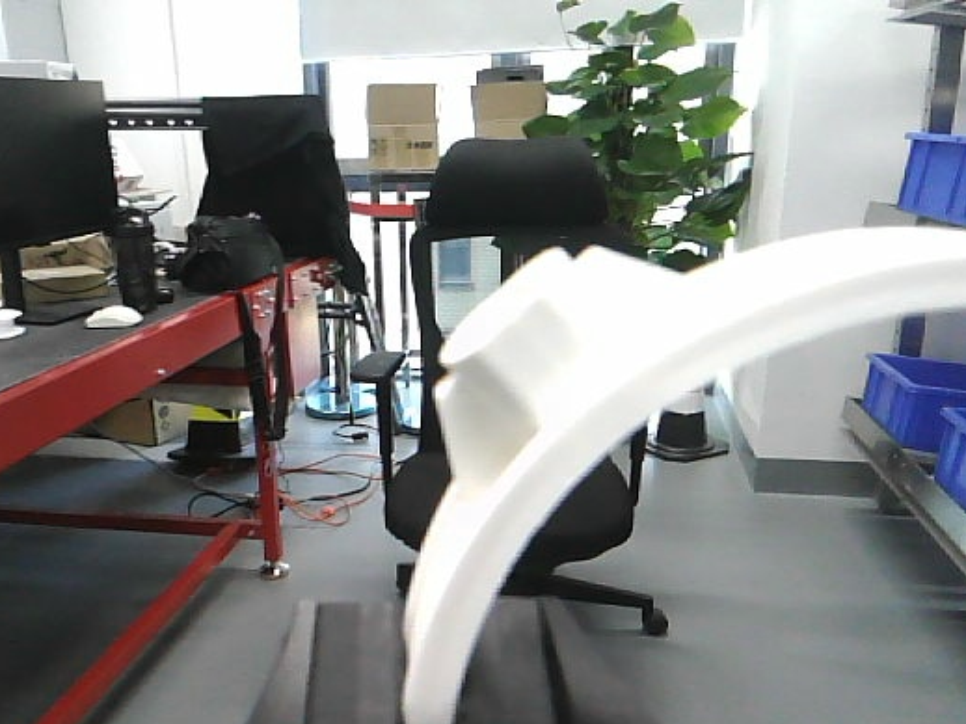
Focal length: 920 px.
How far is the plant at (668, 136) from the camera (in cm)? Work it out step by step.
True span ~ 68.5 cm
Endpoints: (588, 56), (742, 210)
Apparent span = sqrt((742 - 588)**2 + (210 - 56)**2) = 218 px
Depth = focal length * true span / apparent span = 920 * 68.5 / 218 = 289.1 cm
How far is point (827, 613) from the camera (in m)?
2.119
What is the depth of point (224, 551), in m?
2.270
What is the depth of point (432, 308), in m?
2.100
